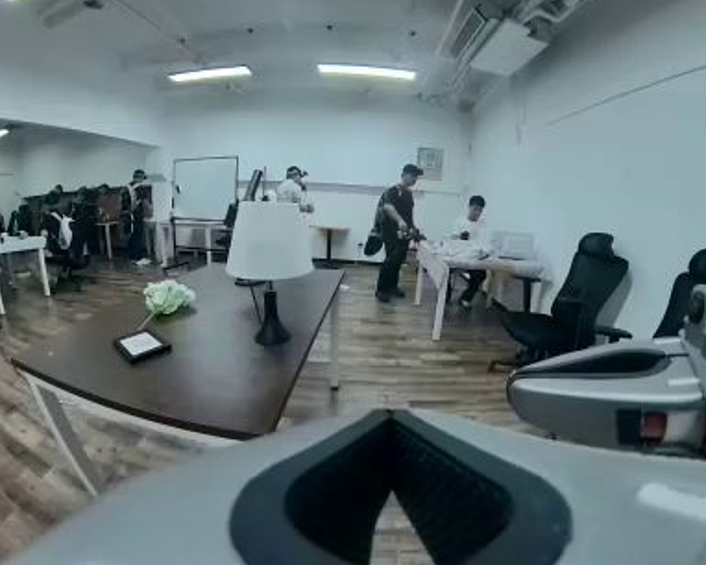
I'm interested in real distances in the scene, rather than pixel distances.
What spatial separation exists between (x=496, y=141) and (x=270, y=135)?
3.453 metres

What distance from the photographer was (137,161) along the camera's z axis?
4132mm

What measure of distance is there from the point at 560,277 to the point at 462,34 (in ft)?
8.182

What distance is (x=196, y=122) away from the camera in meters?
4.178

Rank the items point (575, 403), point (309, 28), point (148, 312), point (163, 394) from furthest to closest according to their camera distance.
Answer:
point (309, 28) → point (148, 312) → point (163, 394) → point (575, 403)

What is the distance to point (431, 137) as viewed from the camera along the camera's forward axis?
408.0cm

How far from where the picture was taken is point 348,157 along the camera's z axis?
4245mm

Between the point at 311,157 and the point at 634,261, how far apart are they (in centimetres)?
433.2

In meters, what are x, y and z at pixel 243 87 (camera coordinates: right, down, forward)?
(-1.891, -3.191, 3.939)

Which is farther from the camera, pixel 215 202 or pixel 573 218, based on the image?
pixel 215 202

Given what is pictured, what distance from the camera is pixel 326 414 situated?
1449 mm

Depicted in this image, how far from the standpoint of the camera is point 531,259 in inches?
87.07

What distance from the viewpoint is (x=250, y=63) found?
10.906 ft

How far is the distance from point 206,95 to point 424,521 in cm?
579.8

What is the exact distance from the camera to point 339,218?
4586mm

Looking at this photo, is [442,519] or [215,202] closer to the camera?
[442,519]

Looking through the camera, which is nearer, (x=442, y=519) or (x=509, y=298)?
(x=442, y=519)

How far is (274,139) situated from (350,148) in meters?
1.257

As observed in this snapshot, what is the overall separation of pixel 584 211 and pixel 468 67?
2320 mm

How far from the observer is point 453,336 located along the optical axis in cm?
239.0

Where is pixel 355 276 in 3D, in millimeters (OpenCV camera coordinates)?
(40, -97, 4234)

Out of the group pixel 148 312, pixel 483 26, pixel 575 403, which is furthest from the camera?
pixel 483 26

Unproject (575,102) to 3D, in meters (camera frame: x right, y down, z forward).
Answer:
(1.775, -1.481, 1.590)
